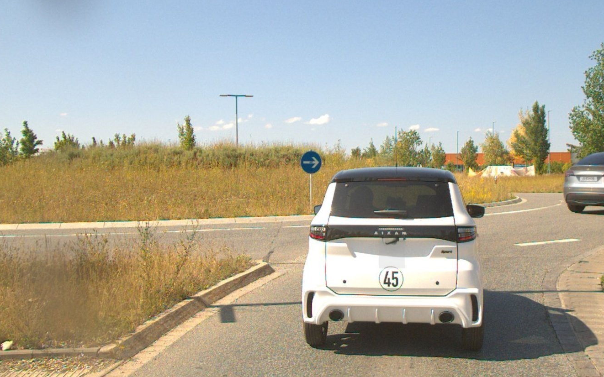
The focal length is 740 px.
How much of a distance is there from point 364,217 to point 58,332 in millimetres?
2644

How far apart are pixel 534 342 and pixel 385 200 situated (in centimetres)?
176

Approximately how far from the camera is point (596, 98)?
185 feet

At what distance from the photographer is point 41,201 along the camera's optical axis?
17.9 meters

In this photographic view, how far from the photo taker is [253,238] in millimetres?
14205

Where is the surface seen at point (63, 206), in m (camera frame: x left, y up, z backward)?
(5.76, -0.41, -18.07)

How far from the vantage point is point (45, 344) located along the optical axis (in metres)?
5.92

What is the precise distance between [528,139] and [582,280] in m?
64.5

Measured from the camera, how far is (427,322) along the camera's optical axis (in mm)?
5942

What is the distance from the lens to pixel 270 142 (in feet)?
89.1

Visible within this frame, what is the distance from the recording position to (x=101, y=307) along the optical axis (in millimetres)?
6717

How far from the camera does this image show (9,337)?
6.09 meters

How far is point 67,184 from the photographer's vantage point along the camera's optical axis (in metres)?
22.3

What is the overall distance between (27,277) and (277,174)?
16.4 m

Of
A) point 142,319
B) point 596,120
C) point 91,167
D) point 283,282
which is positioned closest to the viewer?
point 142,319

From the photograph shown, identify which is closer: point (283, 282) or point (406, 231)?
point (406, 231)

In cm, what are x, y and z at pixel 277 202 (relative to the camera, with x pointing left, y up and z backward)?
(63, -33, -1863)

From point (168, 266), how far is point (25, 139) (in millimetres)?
68624

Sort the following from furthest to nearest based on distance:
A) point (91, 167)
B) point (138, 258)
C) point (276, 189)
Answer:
point (91, 167), point (276, 189), point (138, 258)

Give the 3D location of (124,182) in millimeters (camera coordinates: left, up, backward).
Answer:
(5374, 171, -22576)

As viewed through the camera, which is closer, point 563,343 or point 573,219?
point 563,343

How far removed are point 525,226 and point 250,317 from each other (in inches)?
386

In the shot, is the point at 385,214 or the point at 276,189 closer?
the point at 385,214
